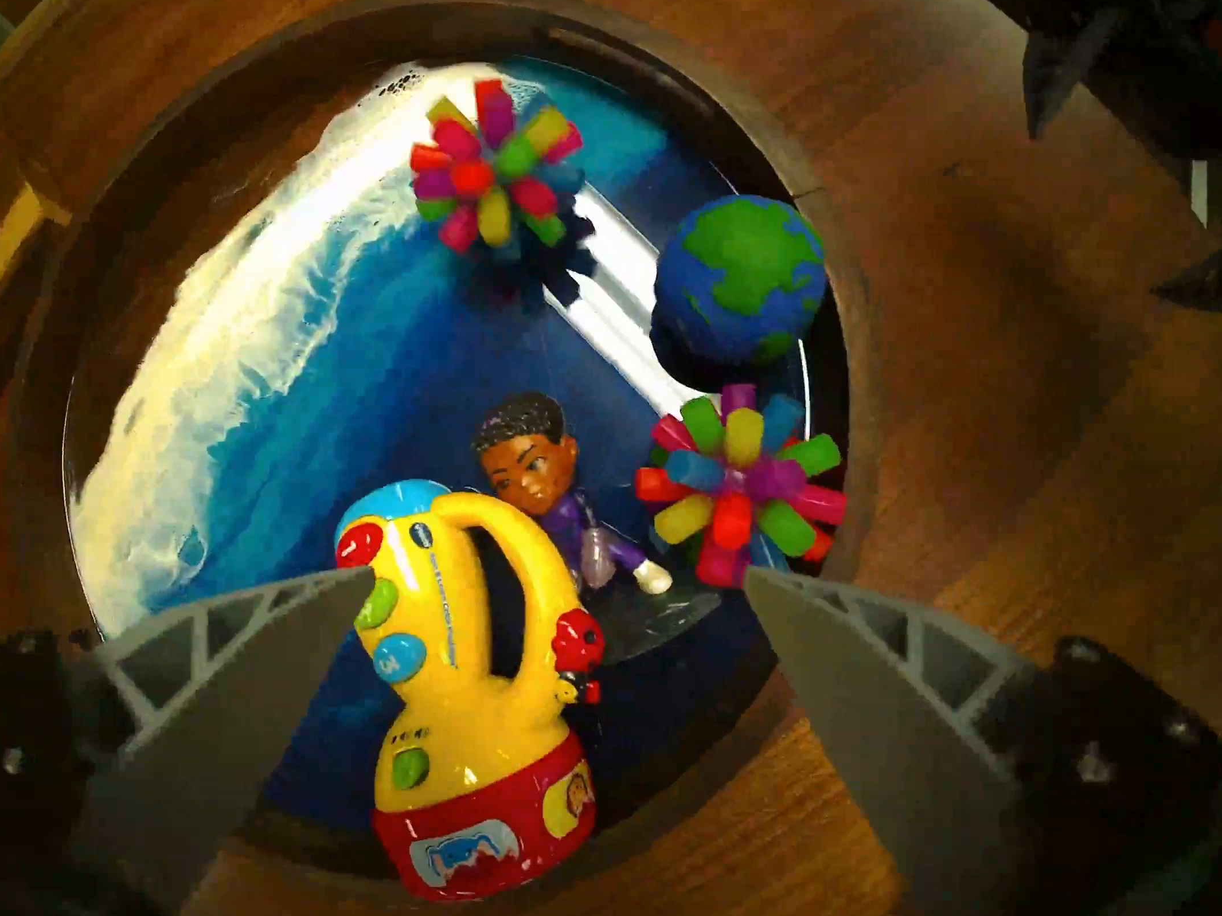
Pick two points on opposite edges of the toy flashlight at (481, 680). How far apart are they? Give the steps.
True size ≈ 13.0 cm
Endpoints: (455, 492), (510, 888)
Size in the image = √((510 − 455)² + (888 − 492)²) = 400 px
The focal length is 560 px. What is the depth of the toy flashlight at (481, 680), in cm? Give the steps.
Distance from the camera = focal length × true size ÷ size in the image = 560 × 13.0 ÷ 400 = 18.2 cm
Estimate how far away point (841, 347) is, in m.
0.207
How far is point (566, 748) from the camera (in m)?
0.182
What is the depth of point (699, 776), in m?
0.192
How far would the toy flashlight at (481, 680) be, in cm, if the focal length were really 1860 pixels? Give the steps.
Distance from the camera = focal length × true size ÷ size in the image = 1860 × 13.0 ÷ 400 = 60.5 cm
